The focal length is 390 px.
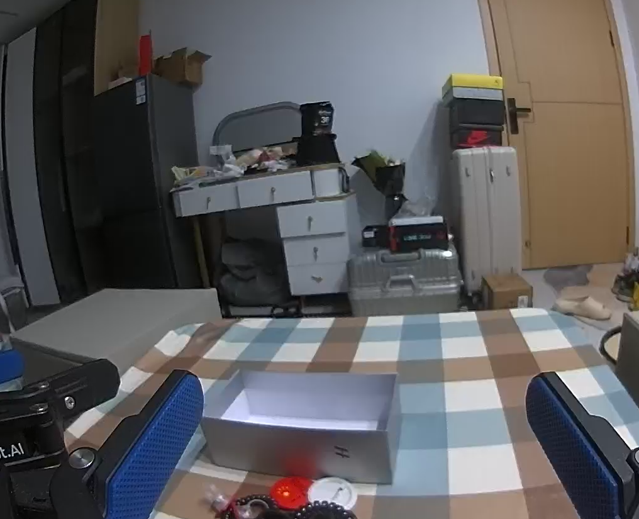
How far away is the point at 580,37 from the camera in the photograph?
5.430 ft

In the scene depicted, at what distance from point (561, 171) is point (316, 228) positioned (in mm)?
1471

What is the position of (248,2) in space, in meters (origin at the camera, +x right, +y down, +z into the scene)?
(-0.515, -1.670, 2.110)

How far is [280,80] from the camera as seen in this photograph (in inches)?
86.15

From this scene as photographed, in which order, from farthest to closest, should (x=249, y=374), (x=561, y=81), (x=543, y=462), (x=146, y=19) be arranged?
(x=146, y=19), (x=561, y=81), (x=249, y=374), (x=543, y=462)

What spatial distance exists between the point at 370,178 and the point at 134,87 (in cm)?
147.3

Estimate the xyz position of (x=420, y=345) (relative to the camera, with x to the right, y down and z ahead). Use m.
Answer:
(0.149, 0.129, 0.555)

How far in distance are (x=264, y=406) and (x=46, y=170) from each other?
285.7cm

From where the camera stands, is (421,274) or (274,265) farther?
(274,265)

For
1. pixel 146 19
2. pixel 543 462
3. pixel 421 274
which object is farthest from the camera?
pixel 146 19

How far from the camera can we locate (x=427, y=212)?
183.4cm

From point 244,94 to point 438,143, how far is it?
4.038 ft

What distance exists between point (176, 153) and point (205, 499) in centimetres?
220.1

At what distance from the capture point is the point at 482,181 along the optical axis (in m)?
1.58

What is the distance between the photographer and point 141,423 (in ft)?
0.27

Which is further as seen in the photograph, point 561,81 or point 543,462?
point 561,81

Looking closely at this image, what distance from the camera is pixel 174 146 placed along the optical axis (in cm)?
215.9

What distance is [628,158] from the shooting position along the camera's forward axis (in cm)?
174.6

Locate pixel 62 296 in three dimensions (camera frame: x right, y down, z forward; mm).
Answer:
(-2043, 283, 2566)

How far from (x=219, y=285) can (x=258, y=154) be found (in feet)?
2.53

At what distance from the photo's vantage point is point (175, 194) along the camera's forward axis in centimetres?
203.9

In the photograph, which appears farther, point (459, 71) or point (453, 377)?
point (459, 71)

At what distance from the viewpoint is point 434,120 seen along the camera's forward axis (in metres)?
2.04
